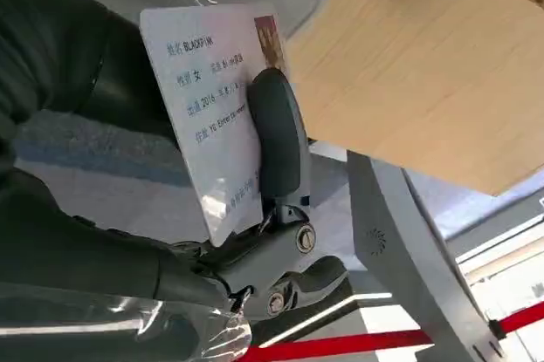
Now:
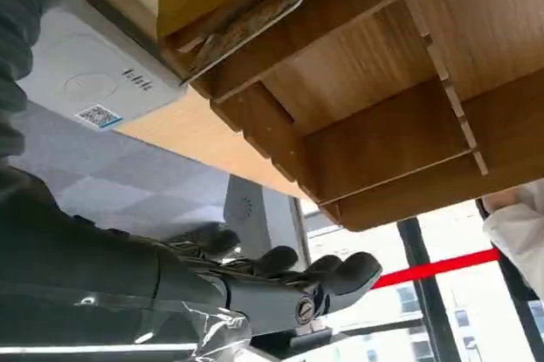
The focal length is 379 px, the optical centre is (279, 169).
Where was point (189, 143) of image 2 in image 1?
[329, 117]
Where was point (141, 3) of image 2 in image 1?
out of view
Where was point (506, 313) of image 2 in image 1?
out of view
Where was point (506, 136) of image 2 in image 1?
out of view
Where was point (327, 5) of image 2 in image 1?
out of view
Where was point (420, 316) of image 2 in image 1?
out of view
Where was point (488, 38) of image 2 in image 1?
out of view
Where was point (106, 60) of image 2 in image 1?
out of view
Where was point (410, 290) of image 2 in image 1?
out of view
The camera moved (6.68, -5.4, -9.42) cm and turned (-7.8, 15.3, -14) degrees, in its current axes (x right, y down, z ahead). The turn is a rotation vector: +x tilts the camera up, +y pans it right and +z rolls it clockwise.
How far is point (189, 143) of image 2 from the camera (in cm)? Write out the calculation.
In image 1: (329, 117)
Lens distortion: small
Without the rotation = (329, 117) rotated by (7.8, -15.3, 14) degrees = (246, 65)
Parallax in y = 65 - 143 = -78 px
Pixels from centre = 65 - 169 = -104 px
Depth = (focal length * move down - pixels from centre * move ahead) / parallax = (379 * (-5.4) - (-104) * (-9.42)) / (-78) = (-2046.6 - 979.68) / (-78) = -3026.28 / (-78) = 38.8 cm
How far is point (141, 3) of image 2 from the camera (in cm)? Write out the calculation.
In image 1: out of view, so can't triangulate
Estimated depth ≈ 21.8 cm
